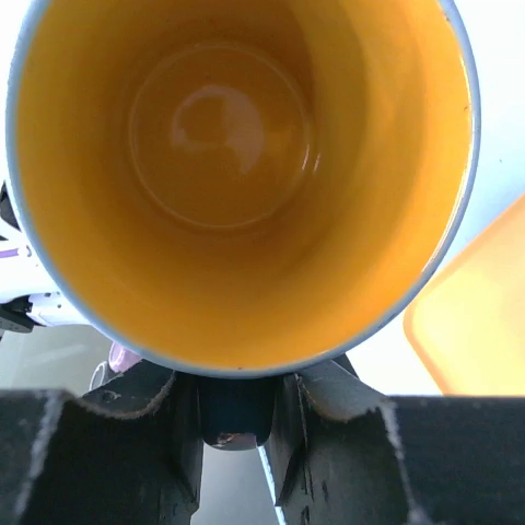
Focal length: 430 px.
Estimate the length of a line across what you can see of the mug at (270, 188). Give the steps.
Actual size ≈ 8.0 cm
Edge pixels: (10, 188), (469, 188)
Size in pixels = 469 - 10 = 459 px
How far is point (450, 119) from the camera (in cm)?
7.9
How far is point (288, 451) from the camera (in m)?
0.080
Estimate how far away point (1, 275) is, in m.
0.453
